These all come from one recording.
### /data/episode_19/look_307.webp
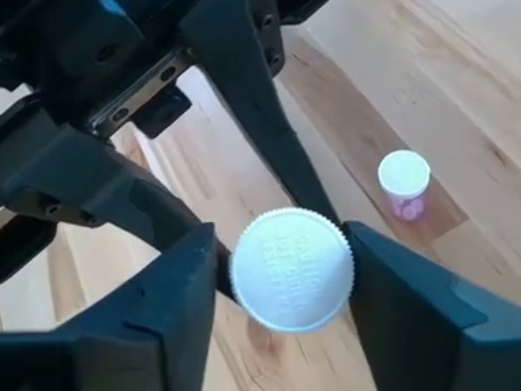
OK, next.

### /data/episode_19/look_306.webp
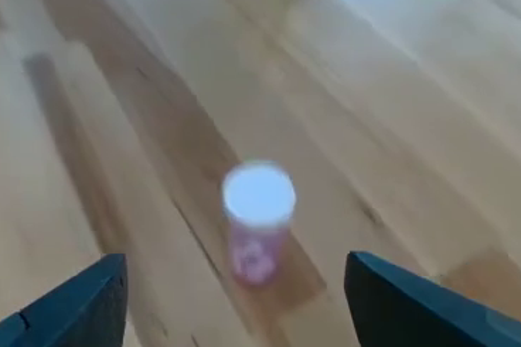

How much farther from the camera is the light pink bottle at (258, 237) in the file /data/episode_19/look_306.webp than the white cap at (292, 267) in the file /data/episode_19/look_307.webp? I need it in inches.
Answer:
2.9 inches.
